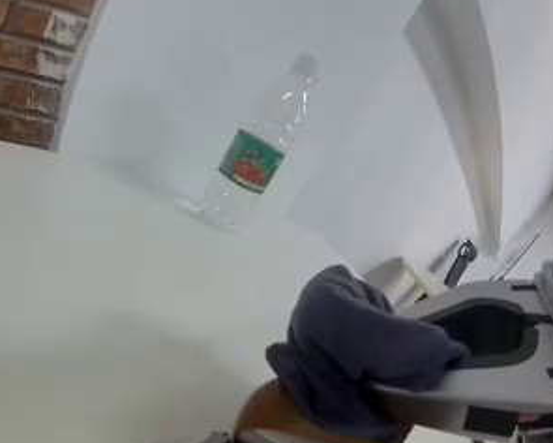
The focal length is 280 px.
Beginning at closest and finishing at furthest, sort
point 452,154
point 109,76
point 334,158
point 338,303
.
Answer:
point 338,303 < point 109,76 < point 334,158 < point 452,154

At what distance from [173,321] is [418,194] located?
137.3 cm

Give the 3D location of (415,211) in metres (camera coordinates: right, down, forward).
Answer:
(0.683, -0.069, 1.403)

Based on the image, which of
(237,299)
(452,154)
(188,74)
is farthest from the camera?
(452,154)

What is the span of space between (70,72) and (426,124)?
1.107 metres

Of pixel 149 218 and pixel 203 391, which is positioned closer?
pixel 203 391

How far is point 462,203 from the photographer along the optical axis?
1.738 metres

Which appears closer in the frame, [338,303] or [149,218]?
[338,303]

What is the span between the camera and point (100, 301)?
0.515ft

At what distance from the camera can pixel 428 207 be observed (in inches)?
57.51

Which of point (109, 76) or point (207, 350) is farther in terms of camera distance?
point (109, 76)

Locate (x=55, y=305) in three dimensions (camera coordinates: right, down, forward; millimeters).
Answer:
(-132, 45, 132)

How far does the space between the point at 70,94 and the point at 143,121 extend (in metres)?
0.099

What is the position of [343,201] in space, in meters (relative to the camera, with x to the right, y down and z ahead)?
(0.239, -0.073, 1.039)

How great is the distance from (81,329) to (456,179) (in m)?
1.763

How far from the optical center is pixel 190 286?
230 mm

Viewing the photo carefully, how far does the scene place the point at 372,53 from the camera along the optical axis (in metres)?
0.477

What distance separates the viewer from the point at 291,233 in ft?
1.710

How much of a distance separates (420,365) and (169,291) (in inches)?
7.05

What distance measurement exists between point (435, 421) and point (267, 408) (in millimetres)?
81

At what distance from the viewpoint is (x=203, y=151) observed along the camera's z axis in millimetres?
406

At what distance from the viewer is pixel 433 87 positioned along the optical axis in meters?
0.947

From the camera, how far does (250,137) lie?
327 millimetres
